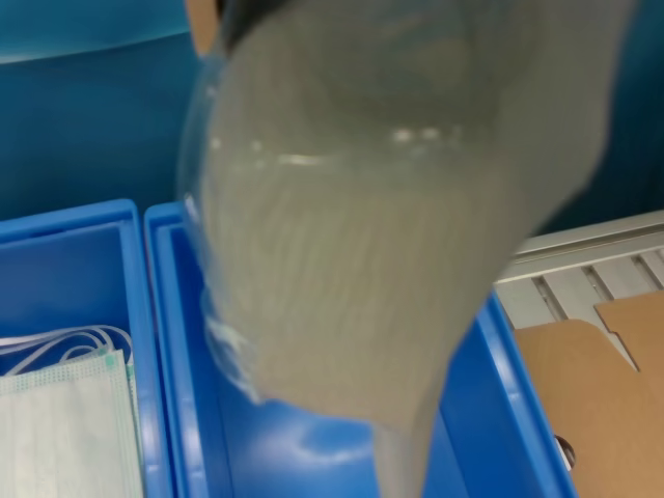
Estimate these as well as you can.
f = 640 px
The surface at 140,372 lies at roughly 27.6 cm from the camera.
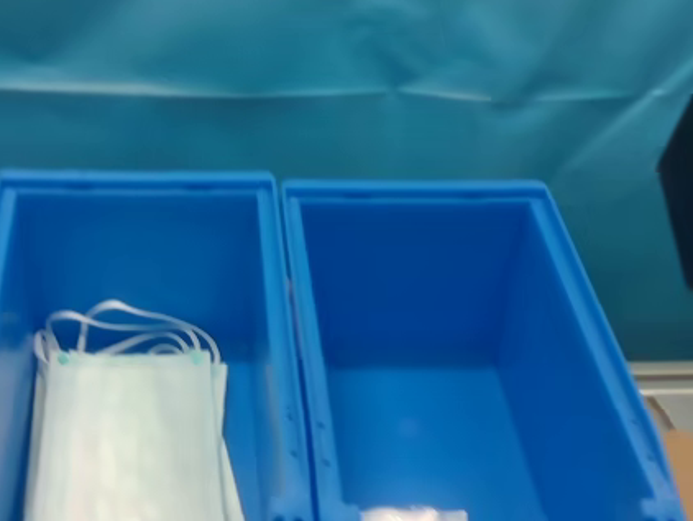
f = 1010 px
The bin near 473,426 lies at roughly 60.4 cm from the camera.
